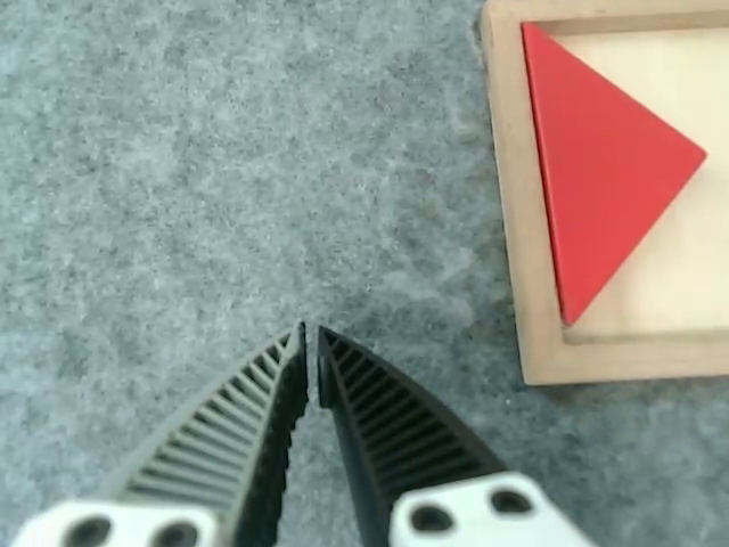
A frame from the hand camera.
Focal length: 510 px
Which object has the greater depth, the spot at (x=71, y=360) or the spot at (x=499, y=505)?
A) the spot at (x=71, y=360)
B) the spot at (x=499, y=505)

A)

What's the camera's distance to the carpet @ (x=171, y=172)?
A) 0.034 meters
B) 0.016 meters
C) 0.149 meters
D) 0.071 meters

C)

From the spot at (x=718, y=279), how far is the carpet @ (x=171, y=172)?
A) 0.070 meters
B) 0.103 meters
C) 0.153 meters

C)

